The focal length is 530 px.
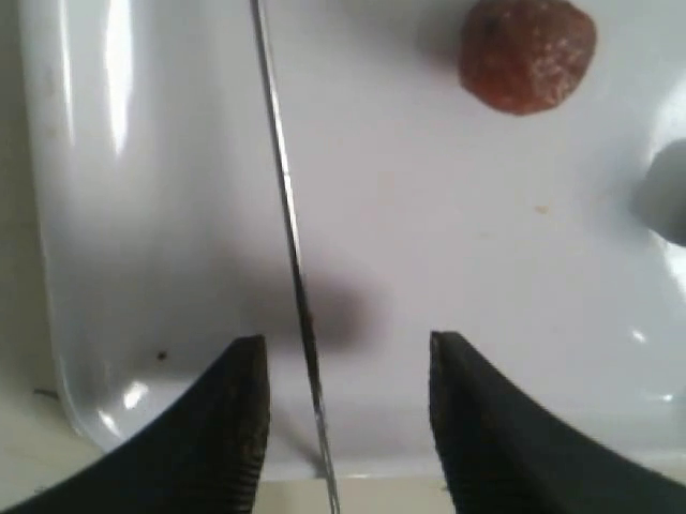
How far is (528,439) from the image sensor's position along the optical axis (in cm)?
7.7

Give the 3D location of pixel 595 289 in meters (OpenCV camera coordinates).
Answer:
(0.061, 0.014, 0.127)

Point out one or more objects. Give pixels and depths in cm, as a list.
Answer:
- skewer (291, 246): 11.2 cm
- date (527, 55): 8.5 cm

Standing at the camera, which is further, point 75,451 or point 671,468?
point 671,468

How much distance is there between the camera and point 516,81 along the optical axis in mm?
88

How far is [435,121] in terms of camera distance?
104 millimetres

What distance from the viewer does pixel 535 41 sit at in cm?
8.5

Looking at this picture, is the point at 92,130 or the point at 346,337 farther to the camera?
the point at 346,337

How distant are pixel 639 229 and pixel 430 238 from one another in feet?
0.16

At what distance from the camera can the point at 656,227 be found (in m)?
0.12

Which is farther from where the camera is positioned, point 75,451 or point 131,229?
point 75,451

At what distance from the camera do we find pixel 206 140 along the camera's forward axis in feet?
0.32

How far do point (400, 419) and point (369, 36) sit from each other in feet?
0.31

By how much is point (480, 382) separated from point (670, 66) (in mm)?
72

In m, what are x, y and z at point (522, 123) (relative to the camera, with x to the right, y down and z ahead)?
(0.037, -0.022, 0.106)

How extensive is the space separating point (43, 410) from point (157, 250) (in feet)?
0.17

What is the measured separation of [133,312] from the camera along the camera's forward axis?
11.6cm

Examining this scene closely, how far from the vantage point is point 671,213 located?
0.394 feet
